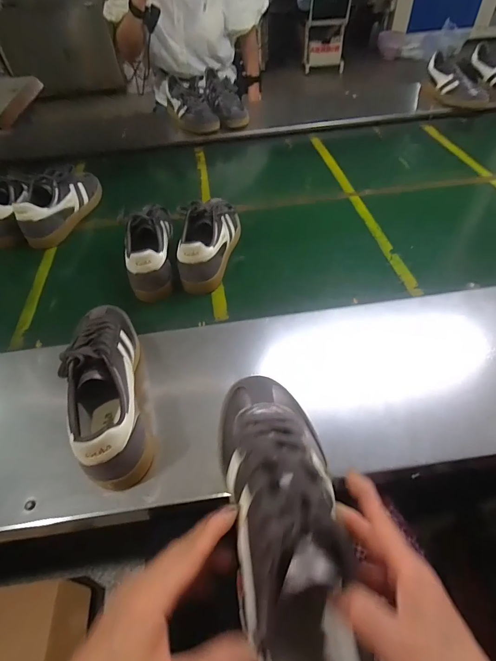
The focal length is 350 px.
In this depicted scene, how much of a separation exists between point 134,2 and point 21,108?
2.461 ft

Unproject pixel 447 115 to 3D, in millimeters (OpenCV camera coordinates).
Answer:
(643, -694, 1140)

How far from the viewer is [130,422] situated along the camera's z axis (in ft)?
1.285

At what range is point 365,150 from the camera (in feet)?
3.480

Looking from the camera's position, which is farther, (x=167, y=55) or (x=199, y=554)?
(x=167, y=55)

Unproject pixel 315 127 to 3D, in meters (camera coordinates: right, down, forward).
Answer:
(0.218, -0.659, 1.147)

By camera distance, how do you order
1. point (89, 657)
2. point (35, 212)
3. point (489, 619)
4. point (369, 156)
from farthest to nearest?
1. point (369, 156)
2. point (489, 619)
3. point (35, 212)
4. point (89, 657)

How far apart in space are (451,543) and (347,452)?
0.747 meters

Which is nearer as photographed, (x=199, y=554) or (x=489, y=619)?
(x=199, y=554)

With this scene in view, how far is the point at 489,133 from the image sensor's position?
1175 mm

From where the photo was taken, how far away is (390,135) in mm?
1103

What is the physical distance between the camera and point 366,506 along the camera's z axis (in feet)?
0.888

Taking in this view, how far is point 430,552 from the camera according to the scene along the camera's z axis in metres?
0.942

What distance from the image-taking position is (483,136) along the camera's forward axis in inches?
46.21

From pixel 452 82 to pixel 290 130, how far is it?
534mm

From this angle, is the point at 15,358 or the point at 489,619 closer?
the point at 15,358

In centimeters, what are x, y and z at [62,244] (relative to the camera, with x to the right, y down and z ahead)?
(-42.3, -19.6, 80.7)

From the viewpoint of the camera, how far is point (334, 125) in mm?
1154

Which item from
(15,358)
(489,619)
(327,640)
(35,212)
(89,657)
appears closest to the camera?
(89,657)

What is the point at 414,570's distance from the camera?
0.231 metres

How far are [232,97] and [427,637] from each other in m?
1.321

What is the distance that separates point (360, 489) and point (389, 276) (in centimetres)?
49.9

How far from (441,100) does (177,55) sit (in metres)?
0.929
